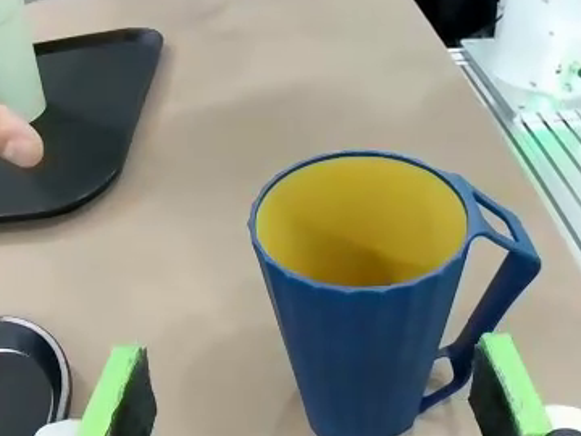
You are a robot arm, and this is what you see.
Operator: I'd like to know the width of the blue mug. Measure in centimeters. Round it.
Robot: 10
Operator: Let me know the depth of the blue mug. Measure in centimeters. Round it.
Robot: 24
